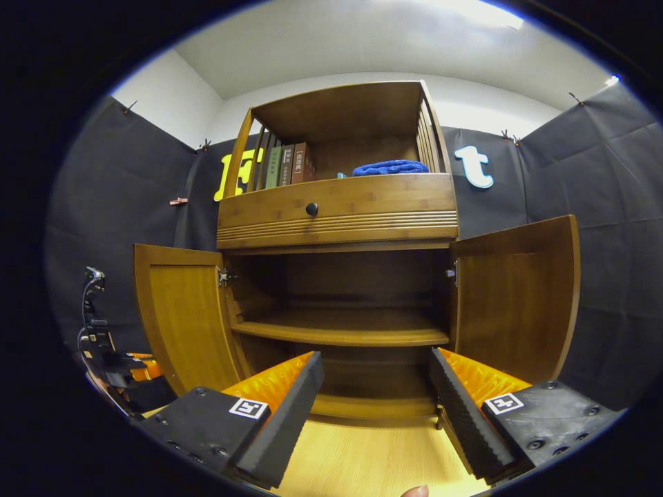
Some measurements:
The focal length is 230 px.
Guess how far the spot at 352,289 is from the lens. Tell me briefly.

Roughly 0.784 m.

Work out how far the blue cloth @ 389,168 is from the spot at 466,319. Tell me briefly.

About 0.426 m, straight-line.

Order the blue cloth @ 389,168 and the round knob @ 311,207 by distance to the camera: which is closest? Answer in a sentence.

The round knob is nearer the lens.

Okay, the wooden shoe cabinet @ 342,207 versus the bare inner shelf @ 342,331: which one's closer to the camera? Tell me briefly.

Going with the wooden shoe cabinet.

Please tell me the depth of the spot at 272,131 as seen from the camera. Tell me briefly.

0.710 m.

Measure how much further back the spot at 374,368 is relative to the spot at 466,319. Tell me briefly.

by 0.411 m

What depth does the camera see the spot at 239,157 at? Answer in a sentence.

I'd say 0.539 m.

